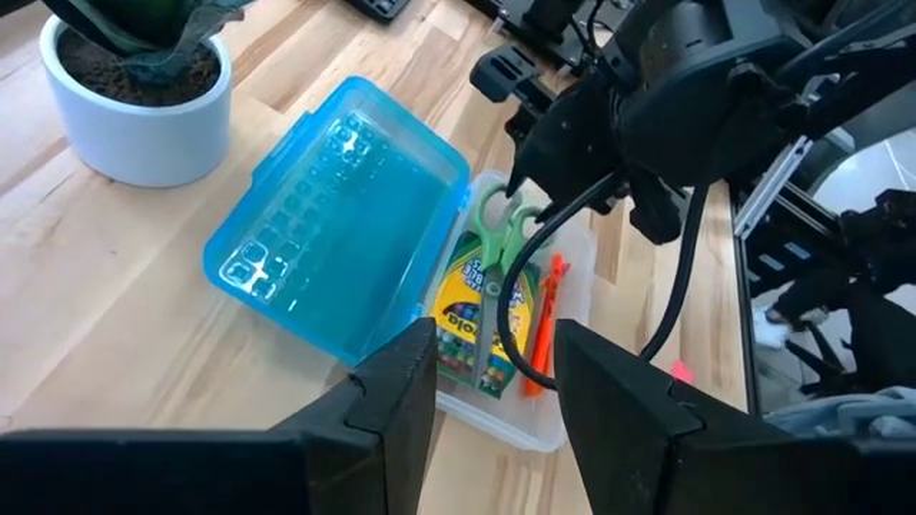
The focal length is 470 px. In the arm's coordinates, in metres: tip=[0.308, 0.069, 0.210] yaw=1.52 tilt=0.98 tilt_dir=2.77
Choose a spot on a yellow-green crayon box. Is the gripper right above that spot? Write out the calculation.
Yellow-green crayon box: at (455, 306)
Where the gripper would land: (324, 468)
Gap right in the image ≈ 0.070 m
Gap up in the image ≈ 0.109 m
Image right, in the arm's axes = (cos(yaw), sin(yaw)) = (cos(1.52), sin(1.52)) = (0.051, 0.999)
Image up, in the arm's axes = (-sin(yaw), cos(yaw)) = (-0.999, 0.051)
Move = gap right × image right + gap up × image up = 0.070 × (0.051, 0.999) + 0.109 × (-0.999, 0.051) = (-0.105, 0.075) m
Goal = tip + move = (0.308, 0.069) + (-0.105, 0.075) = (0.203, 0.144) m
Length of the move = √((-0.105)² + 0.075²) = 0.129 m
Lined up (within 0.02 m)? 0.129 ≥ 0.02, so no
